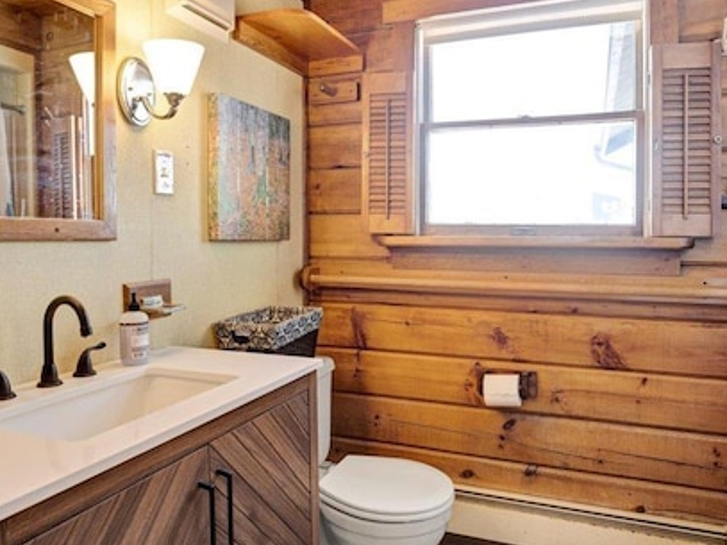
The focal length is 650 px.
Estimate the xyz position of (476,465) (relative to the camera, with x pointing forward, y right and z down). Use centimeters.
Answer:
(247, 43, 75)

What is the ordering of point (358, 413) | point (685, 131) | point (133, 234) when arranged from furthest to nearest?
1. point (358, 413)
2. point (685, 131)
3. point (133, 234)

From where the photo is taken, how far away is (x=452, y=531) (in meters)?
2.49

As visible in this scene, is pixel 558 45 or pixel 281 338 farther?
pixel 558 45

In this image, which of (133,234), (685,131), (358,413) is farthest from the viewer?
(358,413)

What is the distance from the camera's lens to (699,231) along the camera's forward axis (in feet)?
7.05

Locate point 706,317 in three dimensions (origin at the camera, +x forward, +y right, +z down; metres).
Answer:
(2.20, 1.15, 0.15)

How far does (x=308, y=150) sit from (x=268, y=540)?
5.72 feet

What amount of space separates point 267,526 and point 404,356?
4.14ft

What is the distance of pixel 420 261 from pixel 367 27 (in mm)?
953

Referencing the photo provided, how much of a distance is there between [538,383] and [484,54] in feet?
4.11

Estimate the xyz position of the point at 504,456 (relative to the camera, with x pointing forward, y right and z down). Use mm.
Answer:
(2427, 534, 699)

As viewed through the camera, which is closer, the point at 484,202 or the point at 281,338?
the point at 281,338

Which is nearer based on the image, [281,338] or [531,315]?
[281,338]

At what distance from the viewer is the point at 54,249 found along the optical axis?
151cm

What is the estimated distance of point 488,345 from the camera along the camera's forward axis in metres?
2.44

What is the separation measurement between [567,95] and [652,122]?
327mm

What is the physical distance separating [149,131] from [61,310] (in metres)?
0.57

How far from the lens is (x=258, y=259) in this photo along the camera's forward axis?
2.36 metres

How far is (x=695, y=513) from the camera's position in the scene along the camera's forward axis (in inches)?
86.6

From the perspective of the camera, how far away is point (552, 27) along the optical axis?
2425 mm

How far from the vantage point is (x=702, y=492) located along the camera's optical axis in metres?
2.19

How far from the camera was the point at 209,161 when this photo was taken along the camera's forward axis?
6.72ft
